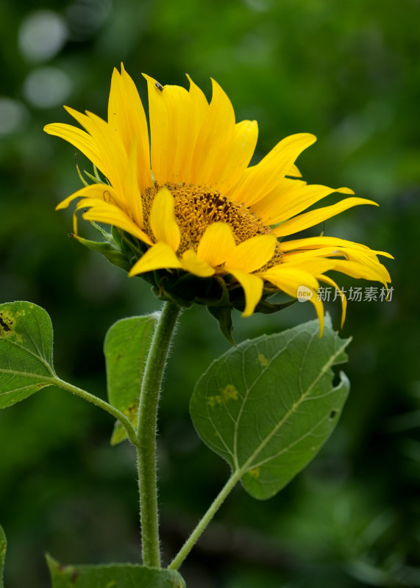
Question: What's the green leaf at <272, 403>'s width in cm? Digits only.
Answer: 5.9

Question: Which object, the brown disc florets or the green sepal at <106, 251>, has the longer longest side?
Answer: brown disc florets

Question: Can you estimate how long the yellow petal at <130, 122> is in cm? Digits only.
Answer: 5.1

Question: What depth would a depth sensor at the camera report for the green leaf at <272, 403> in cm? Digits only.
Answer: 44.4

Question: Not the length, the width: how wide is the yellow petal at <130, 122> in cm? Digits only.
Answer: 1.5

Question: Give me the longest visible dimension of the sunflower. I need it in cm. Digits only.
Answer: 15.4

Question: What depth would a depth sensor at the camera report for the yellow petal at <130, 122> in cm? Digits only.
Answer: 43.3

